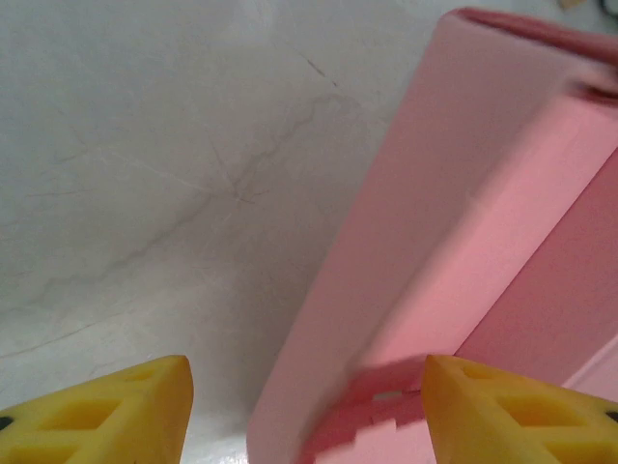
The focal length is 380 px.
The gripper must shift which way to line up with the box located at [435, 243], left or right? right
